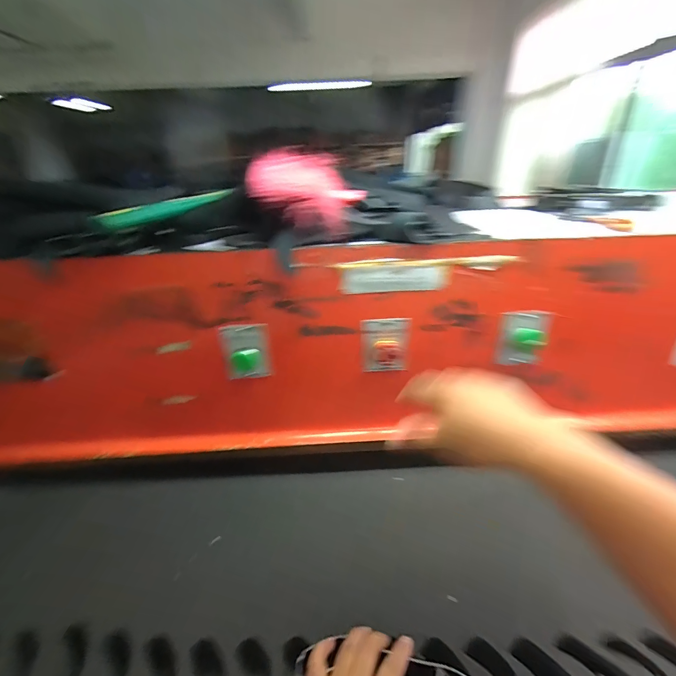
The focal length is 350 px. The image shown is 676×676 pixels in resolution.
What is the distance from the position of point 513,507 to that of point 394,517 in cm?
20.3

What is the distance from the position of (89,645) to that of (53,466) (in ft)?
0.861

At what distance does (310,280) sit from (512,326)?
31.4 centimetres

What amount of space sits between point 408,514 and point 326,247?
19.60 inches

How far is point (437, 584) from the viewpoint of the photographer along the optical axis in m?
0.590

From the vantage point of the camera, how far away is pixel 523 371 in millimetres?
595

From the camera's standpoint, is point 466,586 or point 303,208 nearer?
point 303,208

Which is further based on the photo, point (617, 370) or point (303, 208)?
point (617, 370)

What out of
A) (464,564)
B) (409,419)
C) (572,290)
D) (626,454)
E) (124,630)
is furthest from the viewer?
(464,564)

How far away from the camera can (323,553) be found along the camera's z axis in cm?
62.3

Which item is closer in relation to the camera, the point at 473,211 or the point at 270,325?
the point at 270,325

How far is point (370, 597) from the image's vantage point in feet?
1.957

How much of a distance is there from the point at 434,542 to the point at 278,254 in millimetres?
557

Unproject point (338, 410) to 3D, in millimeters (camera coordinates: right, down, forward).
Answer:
(1, 130, 630)

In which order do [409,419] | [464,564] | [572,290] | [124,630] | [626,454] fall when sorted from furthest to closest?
1. [464,564]
2. [572,290]
3. [124,630]
4. [409,419]
5. [626,454]

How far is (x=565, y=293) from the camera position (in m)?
0.532

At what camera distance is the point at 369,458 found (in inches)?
26.03

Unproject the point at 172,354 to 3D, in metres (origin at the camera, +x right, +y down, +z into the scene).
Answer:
(-0.261, 0.026, 0.551)

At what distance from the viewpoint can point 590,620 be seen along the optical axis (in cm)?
47.2

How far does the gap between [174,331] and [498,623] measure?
0.669 metres

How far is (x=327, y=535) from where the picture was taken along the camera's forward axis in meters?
0.633

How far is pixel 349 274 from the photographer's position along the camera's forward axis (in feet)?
1.621

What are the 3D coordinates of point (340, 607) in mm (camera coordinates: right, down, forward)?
(4, 456, 592)
